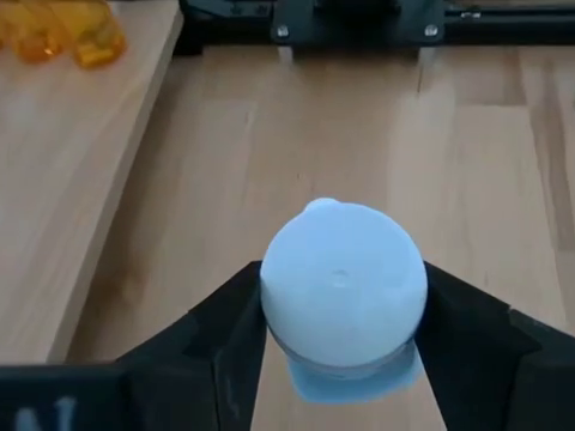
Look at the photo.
The camera sees pixel (131,267) at a depth of 246mm.
Along the optical axis, pixel (282,364) is offset behind pixel (346,268) by 121mm.
The actual distance between pixel (453,55) and pixel (346,268) is close to 265mm.
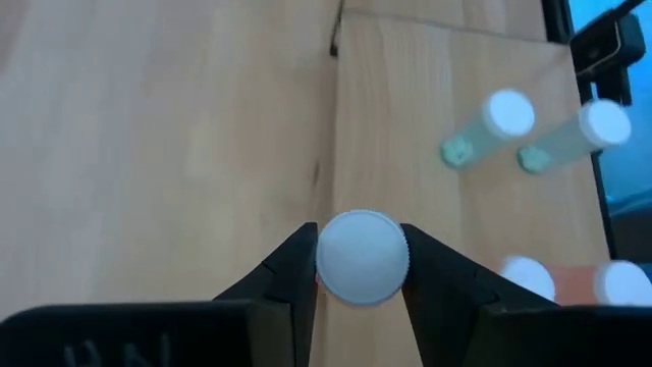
The camera sees pixel (511,278) at a depth of 149mm.
The actual distance between pixel (119,171) and pixel (549,49) is close to 358mm.
